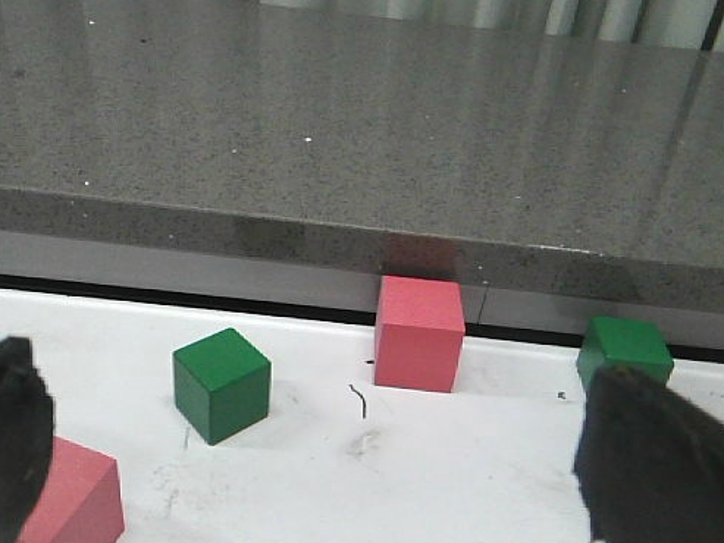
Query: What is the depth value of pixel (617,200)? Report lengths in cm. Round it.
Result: The depth is 63cm.
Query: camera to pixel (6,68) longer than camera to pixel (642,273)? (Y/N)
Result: Y
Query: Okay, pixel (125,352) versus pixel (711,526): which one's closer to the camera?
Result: Pixel (711,526), it seems.
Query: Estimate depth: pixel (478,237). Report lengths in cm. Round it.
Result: 56cm.
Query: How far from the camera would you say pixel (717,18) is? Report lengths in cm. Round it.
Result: Roughly 109cm.
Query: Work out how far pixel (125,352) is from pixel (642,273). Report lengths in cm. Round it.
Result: About 40cm.
